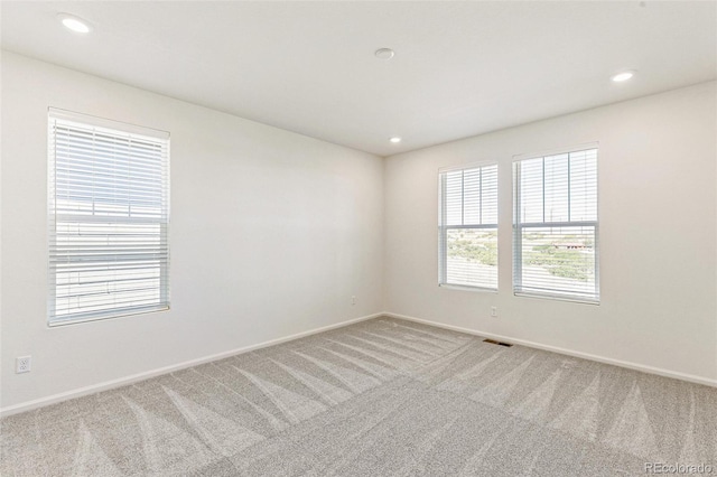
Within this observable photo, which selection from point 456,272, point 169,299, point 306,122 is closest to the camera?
point 169,299

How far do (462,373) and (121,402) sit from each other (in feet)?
9.51

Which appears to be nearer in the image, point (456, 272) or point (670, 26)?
point (670, 26)

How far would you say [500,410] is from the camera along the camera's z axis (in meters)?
2.51

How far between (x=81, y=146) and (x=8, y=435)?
214 cm

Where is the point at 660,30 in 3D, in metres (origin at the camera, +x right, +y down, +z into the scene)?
(1.98, -1.36, 2.20)

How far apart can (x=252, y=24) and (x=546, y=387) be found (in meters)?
3.56

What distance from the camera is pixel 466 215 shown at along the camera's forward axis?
15.2 feet

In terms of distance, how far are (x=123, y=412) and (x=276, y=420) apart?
3.78 feet

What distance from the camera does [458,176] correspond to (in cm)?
471

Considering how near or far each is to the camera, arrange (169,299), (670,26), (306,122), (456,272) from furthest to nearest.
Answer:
1. (456,272)
2. (306,122)
3. (169,299)
4. (670,26)

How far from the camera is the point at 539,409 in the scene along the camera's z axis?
251 centimetres

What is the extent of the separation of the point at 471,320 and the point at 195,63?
13.7ft

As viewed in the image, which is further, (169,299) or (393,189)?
(393,189)

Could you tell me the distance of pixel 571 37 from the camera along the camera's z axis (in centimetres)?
228

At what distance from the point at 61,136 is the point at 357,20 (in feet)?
8.27

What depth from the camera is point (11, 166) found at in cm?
248

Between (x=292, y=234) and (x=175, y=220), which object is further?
(x=292, y=234)

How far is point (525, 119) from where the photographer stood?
3.84m

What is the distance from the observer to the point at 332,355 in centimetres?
368

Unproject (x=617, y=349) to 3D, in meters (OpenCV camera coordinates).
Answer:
(2.60, 1.12, 3.37)

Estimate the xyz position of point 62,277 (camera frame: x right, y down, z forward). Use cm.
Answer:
(-238, 31, 270)

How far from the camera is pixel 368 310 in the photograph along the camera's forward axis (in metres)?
5.34
